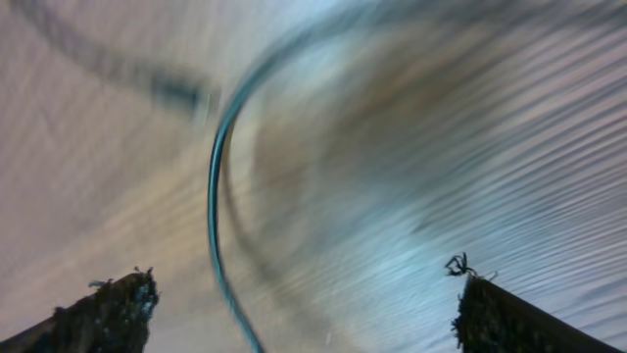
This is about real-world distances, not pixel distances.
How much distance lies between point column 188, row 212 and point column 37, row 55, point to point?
Approx. 0.115 meters.
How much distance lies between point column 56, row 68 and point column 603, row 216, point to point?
Approx. 0.281 meters.
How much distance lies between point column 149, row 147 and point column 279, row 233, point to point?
Approx. 0.087 meters.
